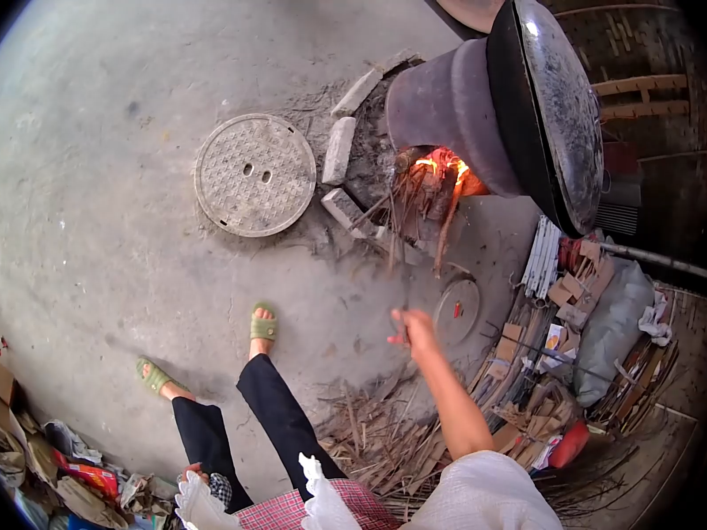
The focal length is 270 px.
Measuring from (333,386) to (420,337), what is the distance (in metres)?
0.819

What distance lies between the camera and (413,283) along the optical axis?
1202 mm

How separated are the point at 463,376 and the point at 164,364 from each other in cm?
188.7

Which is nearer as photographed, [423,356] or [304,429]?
[423,356]

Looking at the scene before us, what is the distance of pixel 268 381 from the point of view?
0.785 metres

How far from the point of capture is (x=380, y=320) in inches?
46.12

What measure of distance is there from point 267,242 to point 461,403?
0.738m

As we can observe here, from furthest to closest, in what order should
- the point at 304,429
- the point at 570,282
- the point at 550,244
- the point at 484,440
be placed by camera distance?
the point at 550,244 > the point at 570,282 > the point at 304,429 > the point at 484,440

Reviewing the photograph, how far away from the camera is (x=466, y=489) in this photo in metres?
0.171

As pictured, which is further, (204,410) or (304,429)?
(204,410)

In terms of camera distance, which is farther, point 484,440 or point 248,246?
point 248,246

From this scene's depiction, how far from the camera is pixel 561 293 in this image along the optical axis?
154.5 cm

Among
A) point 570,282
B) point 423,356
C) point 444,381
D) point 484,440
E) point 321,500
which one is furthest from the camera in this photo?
point 570,282

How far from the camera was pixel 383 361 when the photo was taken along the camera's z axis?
4.103 feet

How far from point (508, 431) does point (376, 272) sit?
56.66 inches

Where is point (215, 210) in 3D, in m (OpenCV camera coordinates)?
(-0.410, -0.160, 0.724)

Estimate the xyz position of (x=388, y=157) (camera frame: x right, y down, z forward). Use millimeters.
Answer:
(134, -416, 997)

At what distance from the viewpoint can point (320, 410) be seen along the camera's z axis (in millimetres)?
1144

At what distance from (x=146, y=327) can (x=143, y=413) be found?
41.5 centimetres

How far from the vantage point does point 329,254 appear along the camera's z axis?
99.6cm

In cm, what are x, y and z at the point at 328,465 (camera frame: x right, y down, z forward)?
(-5.7, 45.2, 49.0)

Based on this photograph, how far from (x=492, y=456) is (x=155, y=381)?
0.989 m

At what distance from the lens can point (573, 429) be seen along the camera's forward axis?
1.241 m
